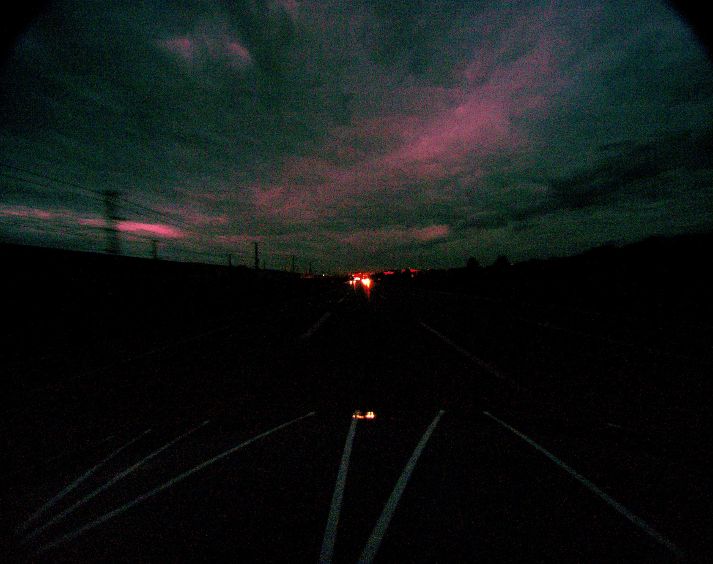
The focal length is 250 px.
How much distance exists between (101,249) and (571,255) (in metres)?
75.3

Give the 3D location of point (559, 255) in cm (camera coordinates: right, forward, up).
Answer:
(4440, 5516, 648)

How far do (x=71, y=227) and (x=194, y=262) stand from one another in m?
14.2

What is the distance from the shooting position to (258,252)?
75.1m

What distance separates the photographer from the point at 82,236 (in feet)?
105

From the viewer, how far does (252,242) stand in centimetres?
7496

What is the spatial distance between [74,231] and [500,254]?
80.0 meters

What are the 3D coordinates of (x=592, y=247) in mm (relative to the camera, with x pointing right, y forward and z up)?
(40145, 42768, 6249)

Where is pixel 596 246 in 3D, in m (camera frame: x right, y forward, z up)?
(44.83, 47.02, 7.15)

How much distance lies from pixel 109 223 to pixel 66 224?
5206 mm

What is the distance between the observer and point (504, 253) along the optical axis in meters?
65.4

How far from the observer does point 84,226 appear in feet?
90.5

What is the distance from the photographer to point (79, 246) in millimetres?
32153

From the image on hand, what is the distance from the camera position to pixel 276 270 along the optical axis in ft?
210

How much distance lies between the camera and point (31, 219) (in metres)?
23.1

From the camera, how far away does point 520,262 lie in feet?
215
